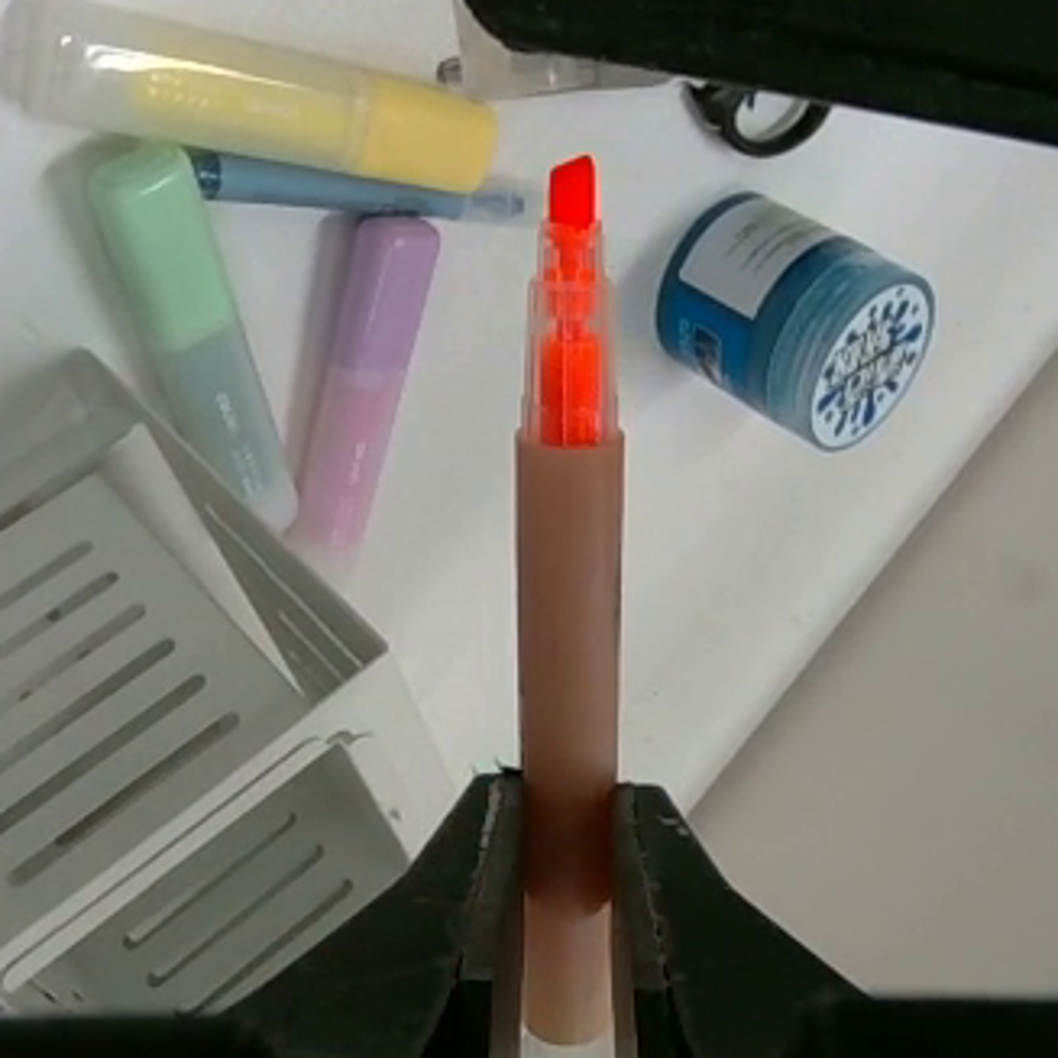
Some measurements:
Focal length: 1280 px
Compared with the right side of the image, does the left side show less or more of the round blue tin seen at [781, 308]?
less

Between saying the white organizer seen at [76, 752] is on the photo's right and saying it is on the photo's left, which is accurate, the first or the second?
the second

